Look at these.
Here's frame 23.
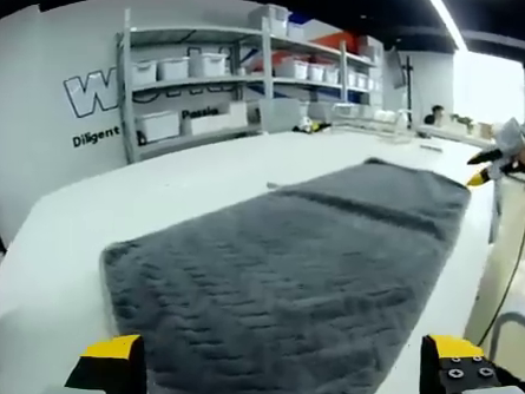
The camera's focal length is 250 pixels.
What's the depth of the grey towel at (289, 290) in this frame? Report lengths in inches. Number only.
8.8
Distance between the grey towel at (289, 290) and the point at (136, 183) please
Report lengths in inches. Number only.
24.4
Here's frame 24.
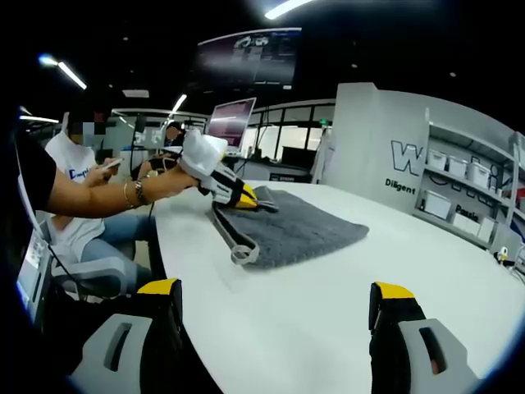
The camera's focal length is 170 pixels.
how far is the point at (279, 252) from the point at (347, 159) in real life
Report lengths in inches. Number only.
113.4
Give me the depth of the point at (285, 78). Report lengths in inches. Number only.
21.8
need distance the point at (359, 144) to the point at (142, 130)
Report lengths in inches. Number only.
165.0
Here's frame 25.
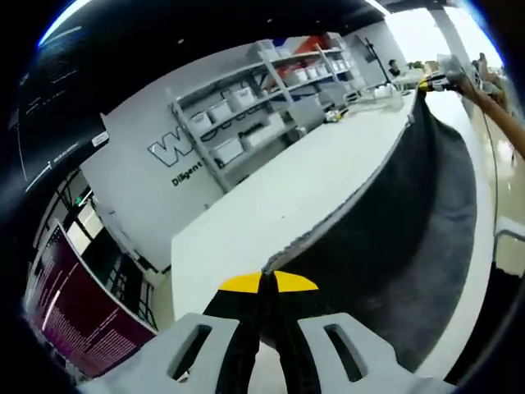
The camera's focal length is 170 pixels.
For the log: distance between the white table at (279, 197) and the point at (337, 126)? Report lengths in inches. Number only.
32.1
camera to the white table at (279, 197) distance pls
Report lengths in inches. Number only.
26.9
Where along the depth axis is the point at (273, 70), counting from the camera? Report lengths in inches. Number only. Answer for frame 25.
84.2
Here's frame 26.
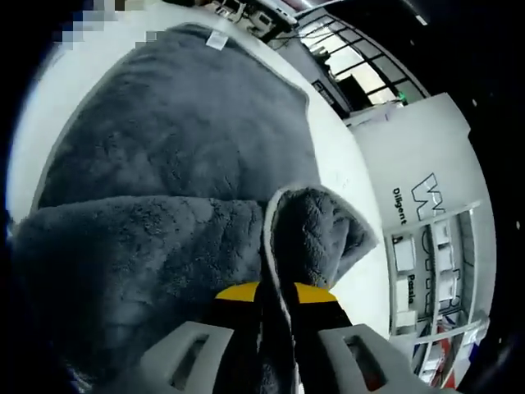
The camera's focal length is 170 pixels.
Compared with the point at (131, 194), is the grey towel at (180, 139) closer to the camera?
no
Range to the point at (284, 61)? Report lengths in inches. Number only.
17.4
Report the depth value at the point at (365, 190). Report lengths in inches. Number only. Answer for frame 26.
25.3
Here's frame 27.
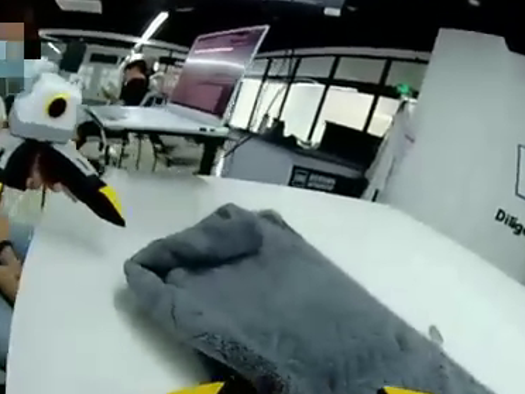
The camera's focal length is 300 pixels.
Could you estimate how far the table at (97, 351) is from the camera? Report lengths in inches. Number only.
6.8
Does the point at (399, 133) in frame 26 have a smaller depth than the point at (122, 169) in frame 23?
no
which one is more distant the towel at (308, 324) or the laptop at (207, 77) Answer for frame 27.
laptop
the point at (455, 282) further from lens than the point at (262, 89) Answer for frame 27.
no
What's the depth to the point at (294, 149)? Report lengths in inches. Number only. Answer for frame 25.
44.2
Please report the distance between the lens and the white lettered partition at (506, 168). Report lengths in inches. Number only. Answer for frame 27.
77.8
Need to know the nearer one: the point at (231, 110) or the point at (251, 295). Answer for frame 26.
point at (251, 295)
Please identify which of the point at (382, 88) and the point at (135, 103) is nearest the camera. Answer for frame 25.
point at (382, 88)
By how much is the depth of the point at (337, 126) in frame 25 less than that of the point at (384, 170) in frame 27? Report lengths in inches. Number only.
57.9
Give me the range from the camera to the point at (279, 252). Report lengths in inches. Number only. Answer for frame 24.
9.6
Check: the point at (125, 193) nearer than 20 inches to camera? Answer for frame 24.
yes
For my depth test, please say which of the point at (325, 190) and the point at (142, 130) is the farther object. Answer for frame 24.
point at (142, 130)
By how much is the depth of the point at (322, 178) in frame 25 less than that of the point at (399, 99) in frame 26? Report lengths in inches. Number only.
41.4
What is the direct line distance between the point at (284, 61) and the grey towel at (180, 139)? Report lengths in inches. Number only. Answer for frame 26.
21.8
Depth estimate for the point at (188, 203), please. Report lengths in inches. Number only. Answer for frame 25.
98.4
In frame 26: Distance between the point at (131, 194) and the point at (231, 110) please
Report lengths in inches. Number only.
5.4
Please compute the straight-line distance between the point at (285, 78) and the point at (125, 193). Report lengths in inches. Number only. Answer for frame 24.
25.8
